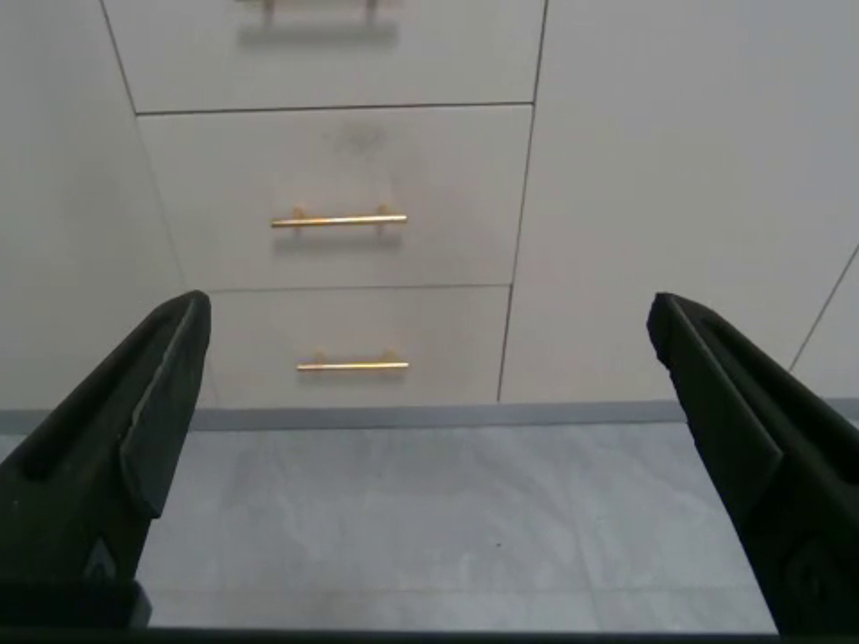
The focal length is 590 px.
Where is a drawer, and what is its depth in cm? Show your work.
Pixel: (217, 54)
Edges: (120, 56), (535, 56)
Size in the image = 535 − 120 = 415 px
Physical size ≈ 38.5 cm
Depth = focal length × physical size / size in the image = 590 × 38.5 / 415 = 54.7 cm
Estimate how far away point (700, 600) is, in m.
0.733
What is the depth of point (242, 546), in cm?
78.0
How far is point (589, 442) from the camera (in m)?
0.861
